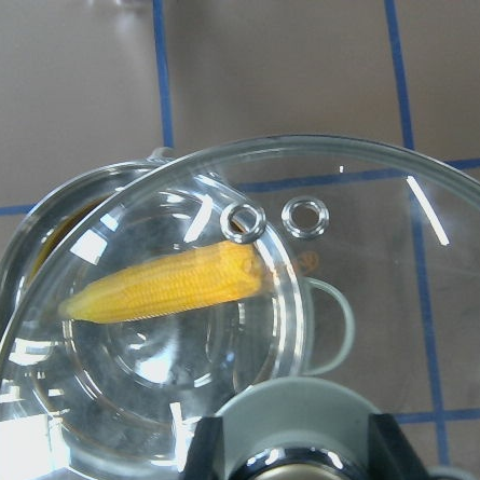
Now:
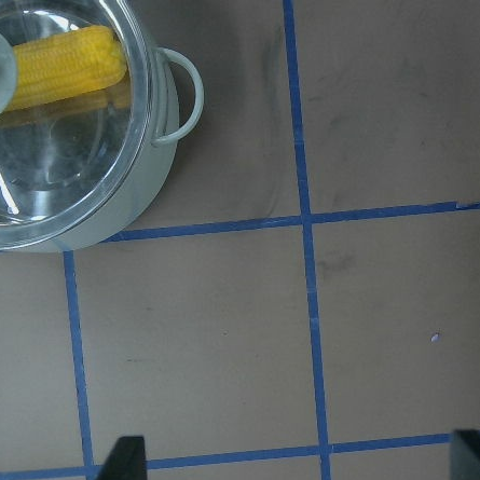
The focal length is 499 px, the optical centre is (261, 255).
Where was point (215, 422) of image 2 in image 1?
out of view
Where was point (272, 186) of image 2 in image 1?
[401, 379]
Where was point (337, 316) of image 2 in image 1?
out of view
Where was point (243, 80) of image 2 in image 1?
[368, 270]
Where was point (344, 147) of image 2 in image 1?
[477, 339]
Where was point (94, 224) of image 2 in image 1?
hidden
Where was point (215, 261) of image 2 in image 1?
hidden
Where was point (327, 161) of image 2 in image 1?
[459, 353]
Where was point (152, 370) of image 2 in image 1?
out of view
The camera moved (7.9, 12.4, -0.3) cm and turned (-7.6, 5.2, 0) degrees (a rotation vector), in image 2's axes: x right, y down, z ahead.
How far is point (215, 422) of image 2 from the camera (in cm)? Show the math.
Same point in image 1: out of view, so can't triangulate
Depth by eye: about 51.6 cm
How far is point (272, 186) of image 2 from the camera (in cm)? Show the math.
Same point in image 1: (401, 379)
Lens distortion: small
Corrected for the turn = (401, 379) rotated by (7.6, -5.2, 0) degrees = (351, 309)
Parallax in y = 309 - 186 = 123 px
Pixels from centre = 309 - 255 = 54 px
Depth = (focal length * move down - pixels from centre * move ahead) / parallax = (499 * 12.4 - 54 * (-0.3)) / 123 = (6187.6 - (-16.2)) / 123 = 6203.8 / 123 = 50.4 cm
